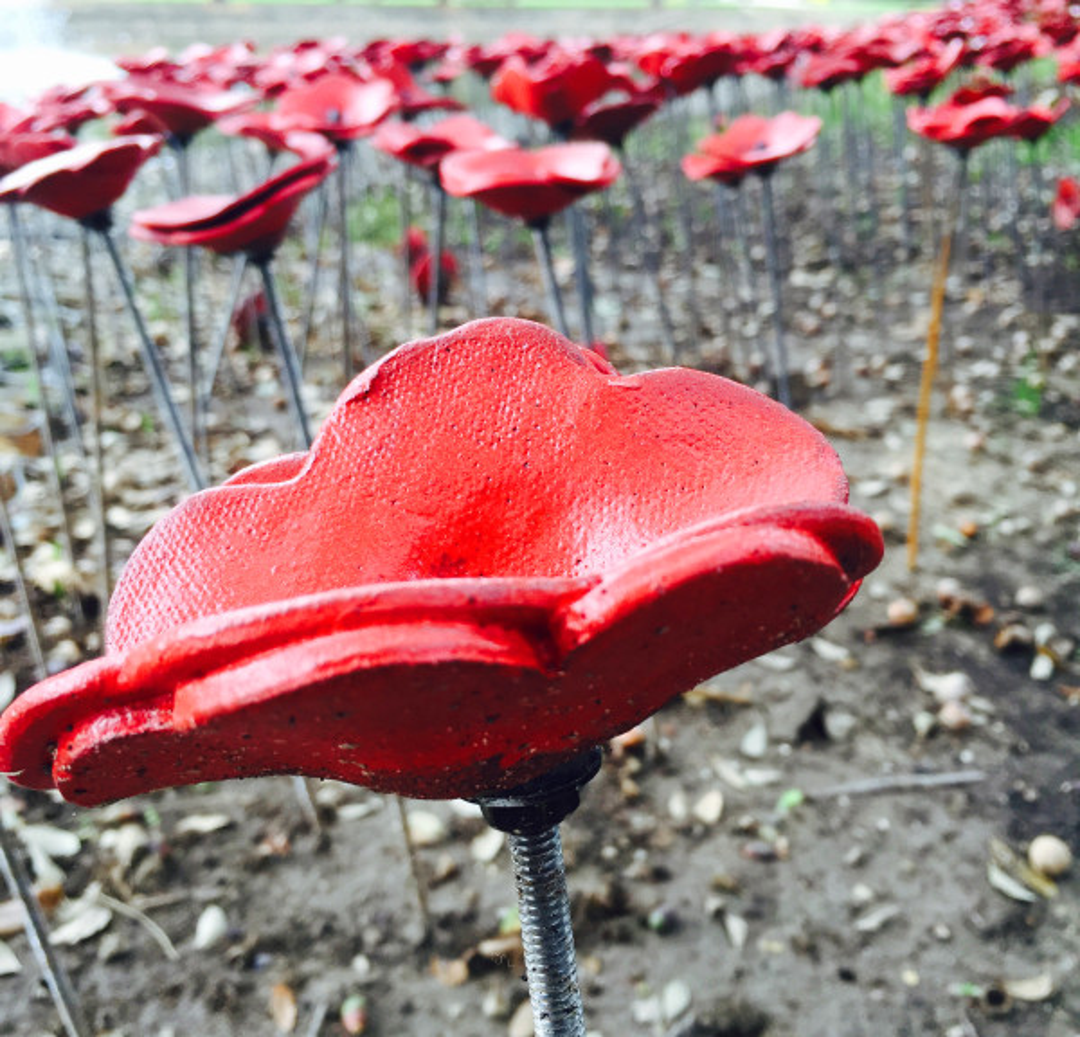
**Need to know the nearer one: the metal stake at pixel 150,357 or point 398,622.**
Point 398,622.

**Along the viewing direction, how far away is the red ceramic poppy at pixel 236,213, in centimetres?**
76.6 centimeters.

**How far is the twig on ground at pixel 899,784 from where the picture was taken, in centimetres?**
106.0 centimeters.

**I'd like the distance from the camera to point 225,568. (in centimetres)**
56.8 centimeters.

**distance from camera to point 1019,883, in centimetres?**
97.3 centimeters.

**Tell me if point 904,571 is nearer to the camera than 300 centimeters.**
Yes.

